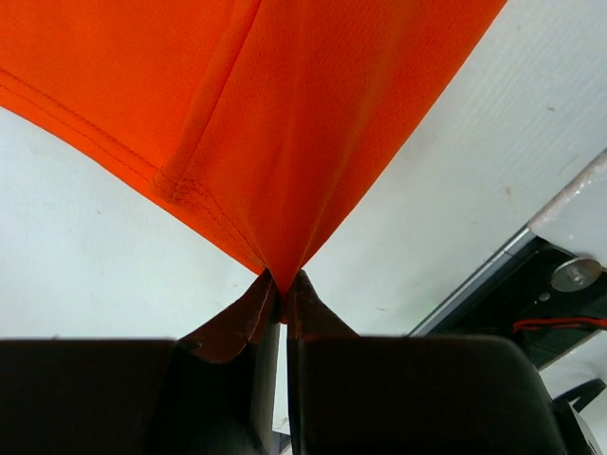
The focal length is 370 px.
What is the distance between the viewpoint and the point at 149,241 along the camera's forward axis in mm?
245

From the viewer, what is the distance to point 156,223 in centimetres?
23.5

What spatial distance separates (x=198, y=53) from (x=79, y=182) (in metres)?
0.112

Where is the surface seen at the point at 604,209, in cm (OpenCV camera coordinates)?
(17.7, -1.4, 21.3)

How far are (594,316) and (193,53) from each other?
316 millimetres

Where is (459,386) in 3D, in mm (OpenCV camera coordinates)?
(14, 13, 31)

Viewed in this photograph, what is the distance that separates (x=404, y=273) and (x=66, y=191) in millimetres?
221

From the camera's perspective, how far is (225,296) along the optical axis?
0.275 meters

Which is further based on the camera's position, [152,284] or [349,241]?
[152,284]

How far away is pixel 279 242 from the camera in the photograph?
130 millimetres

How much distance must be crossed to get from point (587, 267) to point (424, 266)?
107mm

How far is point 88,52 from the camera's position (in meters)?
0.171

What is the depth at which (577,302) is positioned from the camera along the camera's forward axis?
0.261 meters

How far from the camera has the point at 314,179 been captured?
120mm

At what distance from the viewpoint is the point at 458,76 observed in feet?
0.565

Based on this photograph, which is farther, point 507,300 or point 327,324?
point 507,300

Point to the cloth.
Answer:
(285, 124)

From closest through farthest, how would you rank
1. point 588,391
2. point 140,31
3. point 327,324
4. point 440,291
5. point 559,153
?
point 327,324 → point 140,31 → point 559,153 → point 440,291 → point 588,391
